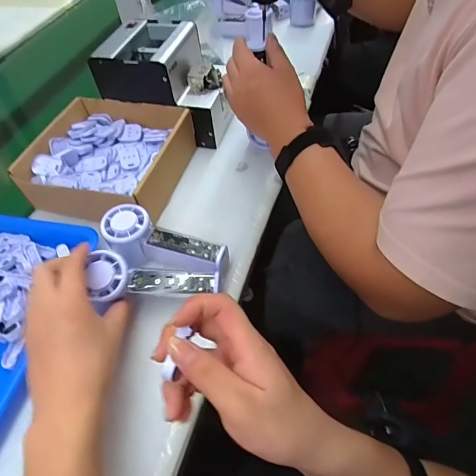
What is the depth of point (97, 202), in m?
0.517
